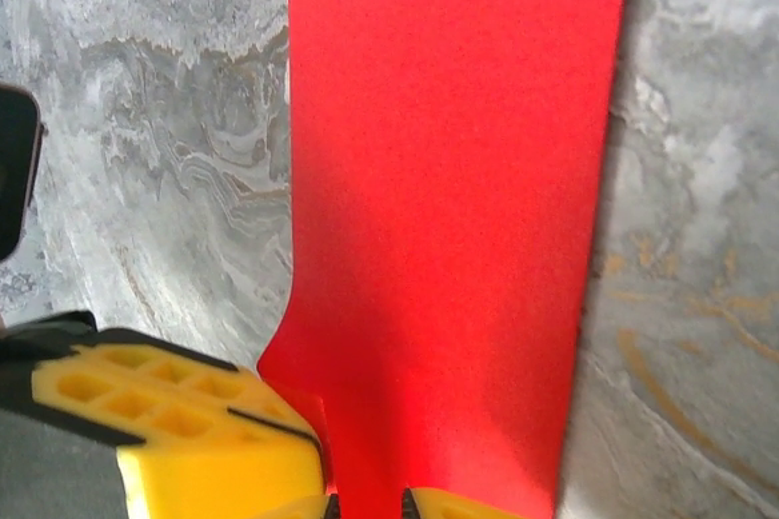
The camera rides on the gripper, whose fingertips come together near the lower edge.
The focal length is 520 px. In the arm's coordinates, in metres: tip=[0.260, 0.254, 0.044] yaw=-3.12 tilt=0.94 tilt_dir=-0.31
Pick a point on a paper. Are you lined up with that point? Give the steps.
Paper: at (451, 224)
Going straight down, the gripper lands at: (480, 467)
Gap right in the picture ≈ -0.008 m
Gap up in the picture ≈ 0.051 m
Picture right, in the arm's axes = (cos(yaw), sin(yaw)) = (cos(-3.12), sin(-3.12)) = (-1.000, -0.022)
Picture up, in the arm's axes = (-sin(yaw), cos(yaw)) = (0.022, -1.000)
Move = gap right * picture right + gap up * picture up = -0.008 * (-1.000, -0.022) + 0.051 * (0.022, -1.000) = (0.009, -0.051) m
New position = tip + move = (0.260, 0.254) + (0.009, -0.051) = (0.269, 0.203) m
Distance to move = sqrt(0.009^2 + (-0.051)^2) = 0.052 m
Lined up (within 0.02 m)? 0.052 >= 0.02, so no
